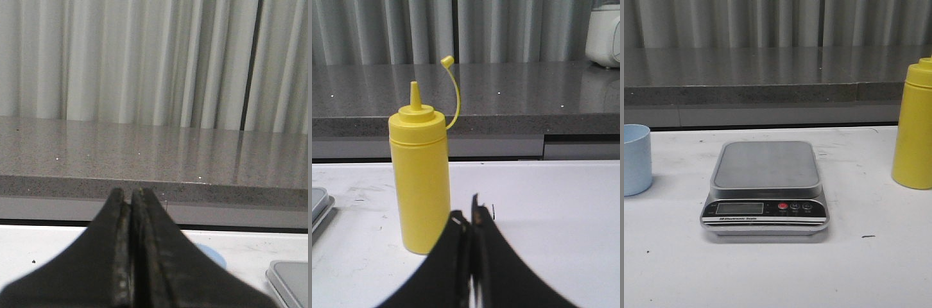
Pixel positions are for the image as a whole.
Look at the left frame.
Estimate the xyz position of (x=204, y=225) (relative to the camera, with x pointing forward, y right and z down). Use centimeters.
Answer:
(62.9, 9.9, 13.9)

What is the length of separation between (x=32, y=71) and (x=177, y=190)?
0.772 m

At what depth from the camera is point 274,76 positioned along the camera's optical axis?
47.89 inches

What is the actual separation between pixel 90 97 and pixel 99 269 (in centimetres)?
112.6

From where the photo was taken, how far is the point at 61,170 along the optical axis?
1.964 ft

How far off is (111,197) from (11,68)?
110.9 cm

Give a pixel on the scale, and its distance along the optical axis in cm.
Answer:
[307, 283], 42.9 cm

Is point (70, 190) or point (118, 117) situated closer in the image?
point (70, 190)

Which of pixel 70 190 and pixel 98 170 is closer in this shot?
pixel 70 190

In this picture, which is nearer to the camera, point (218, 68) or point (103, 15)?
point (103, 15)

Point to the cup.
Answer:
(212, 256)

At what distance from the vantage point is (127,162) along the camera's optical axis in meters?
0.694

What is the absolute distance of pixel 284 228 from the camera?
65.0 cm

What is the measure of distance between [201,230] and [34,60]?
82.9cm

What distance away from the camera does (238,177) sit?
65.7 centimetres

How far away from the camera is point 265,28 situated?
115.7 centimetres

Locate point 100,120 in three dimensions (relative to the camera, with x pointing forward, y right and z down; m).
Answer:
(1.199, -0.204, -0.127)

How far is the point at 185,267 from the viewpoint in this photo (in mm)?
71

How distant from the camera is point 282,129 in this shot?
1271 millimetres
